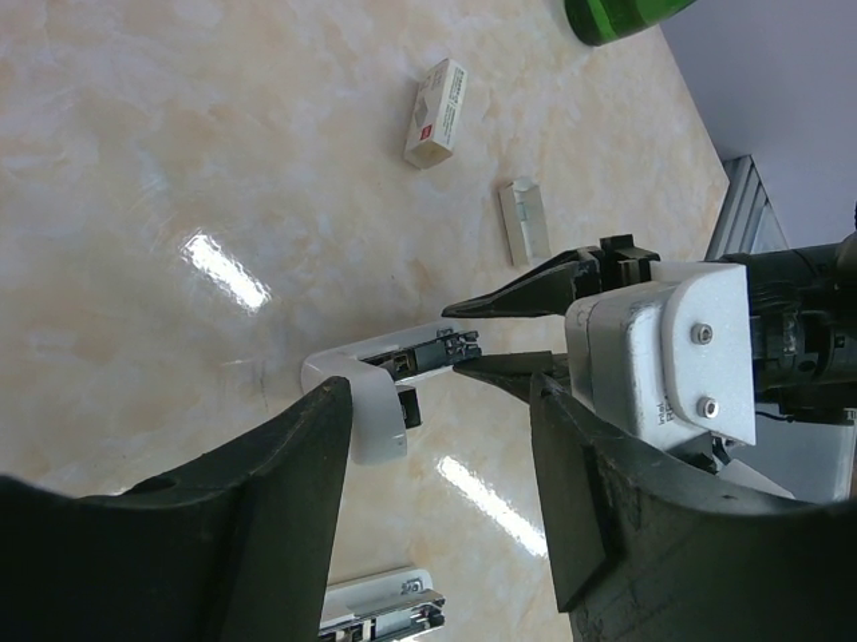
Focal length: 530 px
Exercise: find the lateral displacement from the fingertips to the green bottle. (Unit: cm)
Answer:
Right by 12.9 cm
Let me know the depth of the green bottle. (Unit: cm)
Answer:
Approx. 42.2 cm
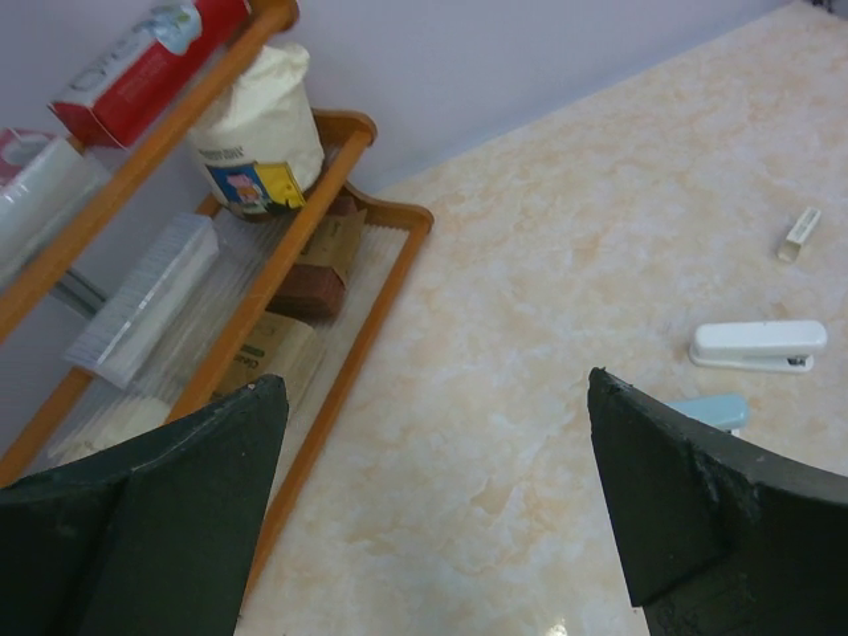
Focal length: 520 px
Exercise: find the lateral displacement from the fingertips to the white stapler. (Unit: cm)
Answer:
Right by 31.0 cm
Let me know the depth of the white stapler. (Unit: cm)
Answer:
Approx. 45.6 cm
